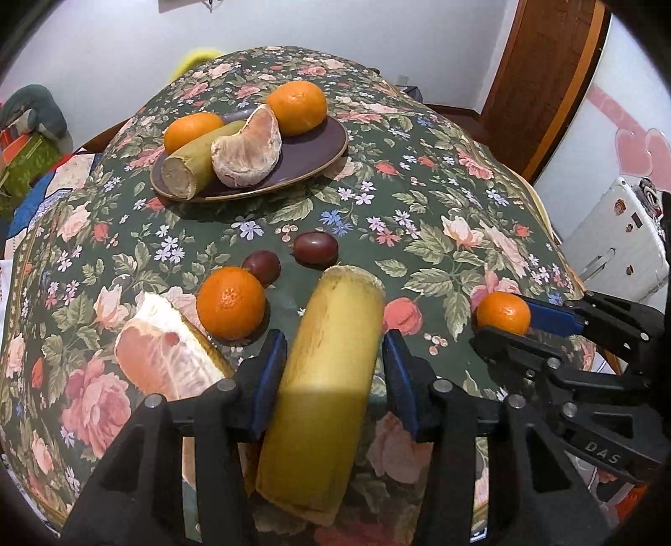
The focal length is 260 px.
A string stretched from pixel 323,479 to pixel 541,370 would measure 10.3cm.
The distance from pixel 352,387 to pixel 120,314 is 14.9cm.
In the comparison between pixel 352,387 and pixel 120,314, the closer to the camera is pixel 352,387.
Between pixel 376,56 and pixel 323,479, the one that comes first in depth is pixel 323,479.
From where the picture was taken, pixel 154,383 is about 9.3cm away.
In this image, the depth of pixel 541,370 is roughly 8.4cm.
